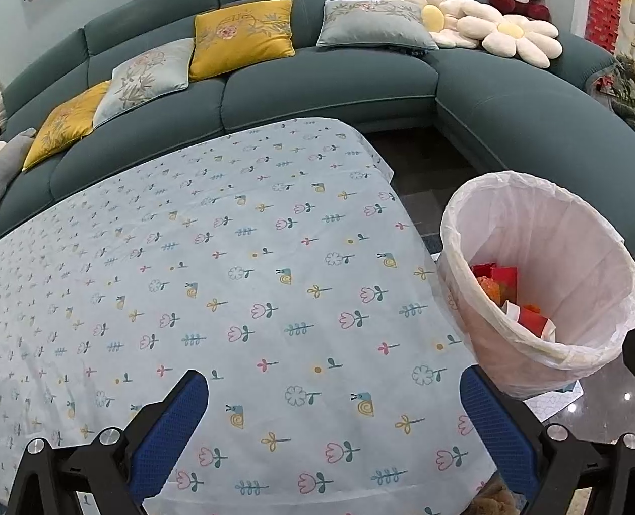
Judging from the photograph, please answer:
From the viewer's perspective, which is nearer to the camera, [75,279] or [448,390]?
[448,390]

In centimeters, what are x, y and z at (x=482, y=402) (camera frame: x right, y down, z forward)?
(5.4, 4.7, 8.3)

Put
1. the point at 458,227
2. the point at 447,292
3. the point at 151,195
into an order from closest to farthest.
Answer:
the point at 447,292 → the point at 458,227 → the point at 151,195

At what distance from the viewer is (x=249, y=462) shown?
0.183m

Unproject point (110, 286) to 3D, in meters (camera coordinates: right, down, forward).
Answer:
(-0.250, 0.031, 0.314)

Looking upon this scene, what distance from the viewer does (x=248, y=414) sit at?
8.20 inches

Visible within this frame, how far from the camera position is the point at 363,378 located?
21.8 centimetres

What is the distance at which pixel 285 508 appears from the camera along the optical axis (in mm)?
159

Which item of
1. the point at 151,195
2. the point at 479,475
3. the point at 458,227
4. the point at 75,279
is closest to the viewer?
the point at 479,475

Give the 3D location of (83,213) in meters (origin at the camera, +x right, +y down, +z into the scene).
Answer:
(-0.420, -0.086, 0.439)

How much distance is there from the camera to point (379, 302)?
25.8cm

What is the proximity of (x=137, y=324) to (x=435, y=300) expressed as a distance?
0.289m

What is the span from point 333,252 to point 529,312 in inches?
10.73

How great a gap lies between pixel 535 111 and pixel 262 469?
0.878 m

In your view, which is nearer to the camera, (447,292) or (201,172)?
(447,292)

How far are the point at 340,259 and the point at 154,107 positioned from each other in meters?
0.942

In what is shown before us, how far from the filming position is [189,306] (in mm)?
281

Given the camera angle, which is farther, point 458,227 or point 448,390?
point 458,227

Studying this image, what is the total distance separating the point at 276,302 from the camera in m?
0.271

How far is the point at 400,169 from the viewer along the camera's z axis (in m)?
1.107

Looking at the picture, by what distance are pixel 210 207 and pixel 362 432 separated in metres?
0.310

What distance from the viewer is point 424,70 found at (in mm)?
844

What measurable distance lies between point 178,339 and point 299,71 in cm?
88.7
